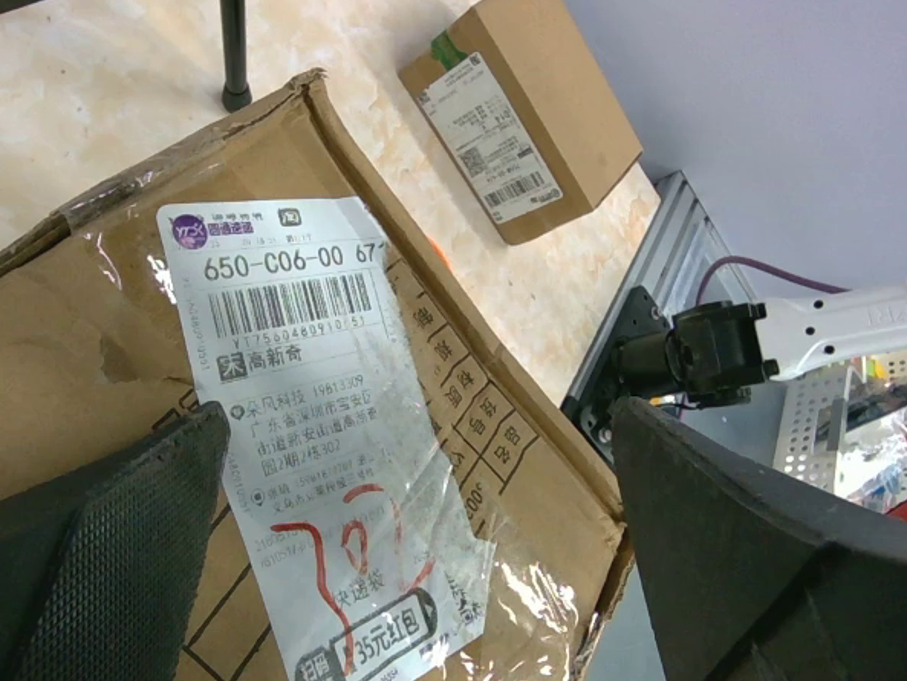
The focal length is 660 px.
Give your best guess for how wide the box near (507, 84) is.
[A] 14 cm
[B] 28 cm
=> [A]
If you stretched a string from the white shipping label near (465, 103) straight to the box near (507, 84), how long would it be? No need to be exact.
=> 4 cm
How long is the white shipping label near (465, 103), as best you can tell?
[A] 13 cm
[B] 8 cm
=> [A]
